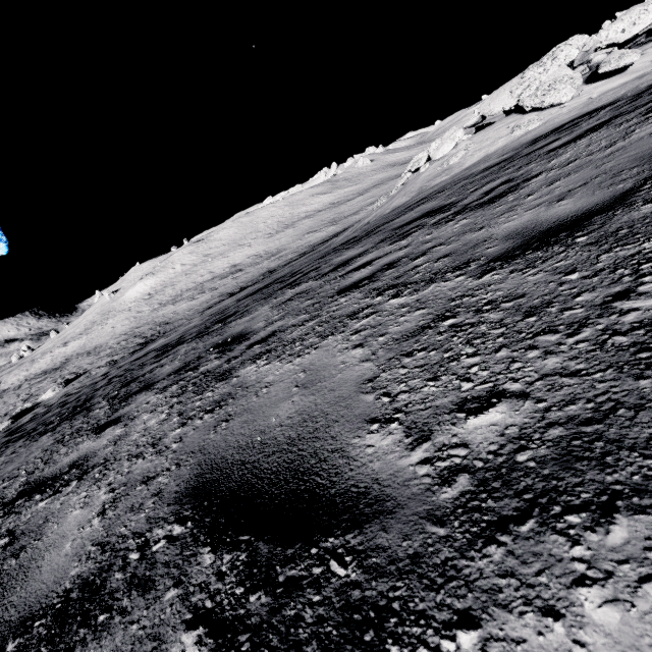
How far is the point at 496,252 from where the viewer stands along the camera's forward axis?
2508 millimetres

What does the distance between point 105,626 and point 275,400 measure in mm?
1244

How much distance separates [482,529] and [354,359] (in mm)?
1357

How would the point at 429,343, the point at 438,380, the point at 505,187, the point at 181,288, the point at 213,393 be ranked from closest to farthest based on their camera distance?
the point at 438,380 → the point at 429,343 → the point at 213,393 → the point at 505,187 → the point at 181,288

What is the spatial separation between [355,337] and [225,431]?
3.64 feet

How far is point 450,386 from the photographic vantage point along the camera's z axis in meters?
1.36

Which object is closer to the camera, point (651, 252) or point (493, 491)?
point (493, 491)

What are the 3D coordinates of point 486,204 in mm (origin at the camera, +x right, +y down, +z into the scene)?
(2099, -1593, 4266)

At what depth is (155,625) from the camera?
106 centimetres

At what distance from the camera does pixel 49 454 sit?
174 inches

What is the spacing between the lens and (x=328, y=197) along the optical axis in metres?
71.0

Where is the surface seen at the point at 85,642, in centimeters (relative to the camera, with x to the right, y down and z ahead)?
(-85, 111, 115)

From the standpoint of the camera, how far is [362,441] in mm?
1344

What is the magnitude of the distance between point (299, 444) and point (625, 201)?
2545 millimetres

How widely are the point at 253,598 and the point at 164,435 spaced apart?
2073 millimetres

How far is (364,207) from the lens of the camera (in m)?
45.2

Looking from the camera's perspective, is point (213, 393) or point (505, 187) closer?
point (213, 393)

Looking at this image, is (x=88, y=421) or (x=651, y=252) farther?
(x=88, y=421)

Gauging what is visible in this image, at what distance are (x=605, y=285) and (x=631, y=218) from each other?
2.63ft

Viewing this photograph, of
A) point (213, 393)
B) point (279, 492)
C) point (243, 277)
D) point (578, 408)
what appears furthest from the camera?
point (243, 277)

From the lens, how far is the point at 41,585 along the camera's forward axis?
1619 millimetres

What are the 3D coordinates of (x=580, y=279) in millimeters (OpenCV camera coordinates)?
(1226, -224, 1572)

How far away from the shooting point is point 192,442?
7.45ft
